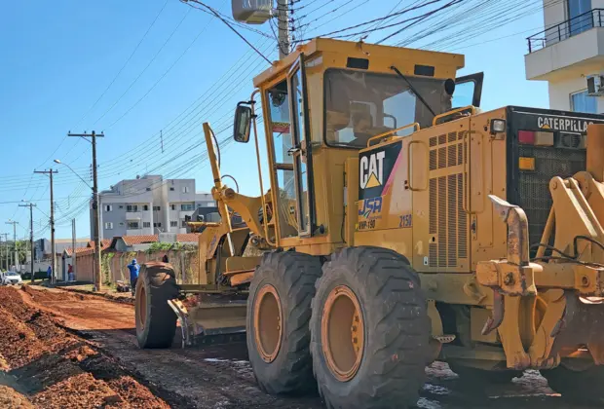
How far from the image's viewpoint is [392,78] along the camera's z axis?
759cm

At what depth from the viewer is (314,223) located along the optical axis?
7371mm

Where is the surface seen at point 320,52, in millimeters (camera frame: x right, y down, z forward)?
(190, -1606, 7289)

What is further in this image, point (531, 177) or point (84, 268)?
point (84, 268)

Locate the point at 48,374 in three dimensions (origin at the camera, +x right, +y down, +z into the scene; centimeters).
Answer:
(-326, 218, 888)

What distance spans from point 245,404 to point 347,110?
3.21 meters

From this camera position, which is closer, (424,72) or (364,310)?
(364,310)

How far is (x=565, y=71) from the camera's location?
2041 cm

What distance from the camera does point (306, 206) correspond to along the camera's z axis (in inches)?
294

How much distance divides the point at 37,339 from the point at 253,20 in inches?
334

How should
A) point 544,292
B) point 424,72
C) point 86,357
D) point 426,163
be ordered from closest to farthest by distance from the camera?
point 544,292 → point 426,163 → point 424,72 → point 86,357

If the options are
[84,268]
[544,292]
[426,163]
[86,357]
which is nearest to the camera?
[544,292]

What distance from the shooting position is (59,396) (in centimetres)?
740

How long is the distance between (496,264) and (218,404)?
3.39m

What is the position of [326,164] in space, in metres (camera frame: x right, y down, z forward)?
(0.26, -0.42, 7.25)

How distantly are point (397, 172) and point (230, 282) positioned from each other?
5039mm

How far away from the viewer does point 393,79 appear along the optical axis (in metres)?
7.59

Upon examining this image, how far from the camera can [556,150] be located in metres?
5.80

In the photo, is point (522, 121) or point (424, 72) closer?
point (522, 121)

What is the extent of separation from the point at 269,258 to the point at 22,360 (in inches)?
199

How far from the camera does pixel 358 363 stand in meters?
5.63

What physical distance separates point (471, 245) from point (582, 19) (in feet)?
55.9

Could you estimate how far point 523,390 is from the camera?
7184 mm
